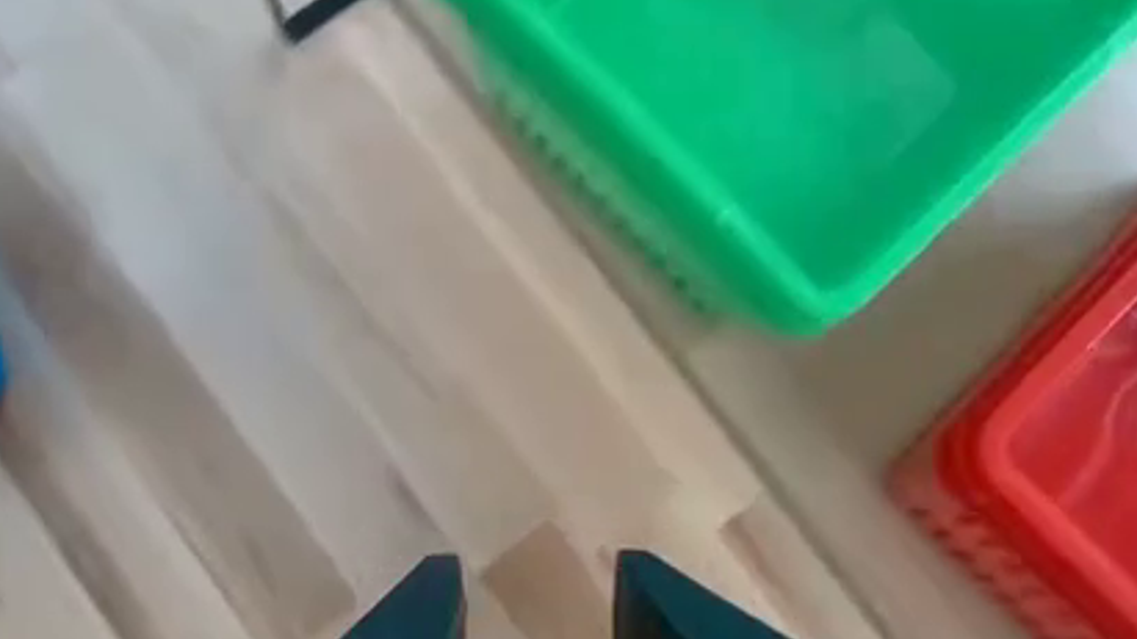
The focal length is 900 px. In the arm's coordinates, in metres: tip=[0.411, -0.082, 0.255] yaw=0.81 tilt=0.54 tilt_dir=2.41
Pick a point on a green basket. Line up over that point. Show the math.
Green basket: at (781, 89)
Spot straight below the gripper: (499, 600)
Offset right in the image ≈ 0.073 m
Offset up in the image ≈ 0.133 m
Image right, in the arm's axes = (cos(yaw), sin(yaw)) = (cos(0.81), sin(0.81)) = (0.689, 0.724)
Image up, in the arm's axes = (-sin(yaw), cos(yaw)) = (-0.724, 0.689)
Move = offset right × image right + offset up × image up = 0.073 × (0.689, 0.724) + 0.133 × (-0.724, 0.689) = (-0.046, 0.144) m
New position = tip + move = (0.411, -0.082) + (-0.046, 0.144) = (0.365, 0.062) m
Length of the move = √((-0.046)² + 0.144²) = 0.151 m
Lined up before the move (within 0.02 m)? 0.151 ≥ 0.02, so no
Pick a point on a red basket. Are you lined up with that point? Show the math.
Red basket: at (1119, 479)
Spot straight below the gripper: (499, 600)
Offset right in the image ≈ 0.149 m
Offset up in the image ≈ 0.027 m
Image right, in the arm's axes = (cos(yaw), sin(yaw)) = (cos(0.81), sin(0.81)) = (0.689, 0.724)
Image up, in the arm's axes = (-sin(yaw), cos(yaw)) = (-0.724, 0.689)
Move = offset right × image right + offset up × image up = 0.149 × (0.689, 0.724) + 0.027 × (-0.724, 0.689) = (0.083, 0.126) m
New position = tip + move = (0.411, -0.082) + (0.083, 0.126) = (0.494, 0.044) m
Length of the move = √(0.083² + 0.126²) = 0.151 m
Lined up (within 0.02 m)? 0.151 ≥ 0.02, so no
